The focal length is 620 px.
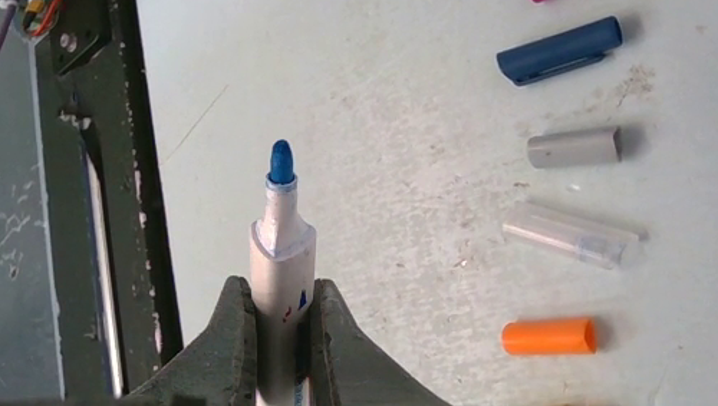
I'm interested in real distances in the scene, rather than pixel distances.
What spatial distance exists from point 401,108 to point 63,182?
29.6 cm

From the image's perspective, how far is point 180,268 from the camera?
1.199 feet

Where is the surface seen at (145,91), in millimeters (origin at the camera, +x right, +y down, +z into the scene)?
(-147, -77, 413)

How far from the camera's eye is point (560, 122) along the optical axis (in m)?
0.24

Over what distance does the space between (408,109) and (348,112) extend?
0.03 metres

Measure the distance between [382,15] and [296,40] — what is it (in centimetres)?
5.3

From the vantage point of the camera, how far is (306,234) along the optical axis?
0.363 ft

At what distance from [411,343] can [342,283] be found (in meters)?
0.04

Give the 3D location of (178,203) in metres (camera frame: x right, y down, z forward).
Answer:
(-0.110, 0.000, 0.369)

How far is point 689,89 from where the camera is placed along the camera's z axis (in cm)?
21.5

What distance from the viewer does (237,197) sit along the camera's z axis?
339 mm

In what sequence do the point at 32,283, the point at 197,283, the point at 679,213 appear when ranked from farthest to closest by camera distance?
the point at 32,283 → the point at 197,283 → the point at 679,213

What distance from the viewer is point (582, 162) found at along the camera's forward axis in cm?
23.0

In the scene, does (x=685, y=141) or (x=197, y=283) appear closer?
(x=685, y=141)

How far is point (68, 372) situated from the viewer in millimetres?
427

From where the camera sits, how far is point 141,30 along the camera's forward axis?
1.395ft

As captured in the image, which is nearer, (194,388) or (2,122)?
(194,388)

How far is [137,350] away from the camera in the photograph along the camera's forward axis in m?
0.38

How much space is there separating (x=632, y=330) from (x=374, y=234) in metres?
0.11

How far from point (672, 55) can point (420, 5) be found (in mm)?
105

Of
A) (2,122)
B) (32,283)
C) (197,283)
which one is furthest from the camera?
(2,122)

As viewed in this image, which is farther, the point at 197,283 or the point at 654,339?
the point at 197,283

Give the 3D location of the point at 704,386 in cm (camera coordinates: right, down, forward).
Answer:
(10.9, 5.8, 20.6)
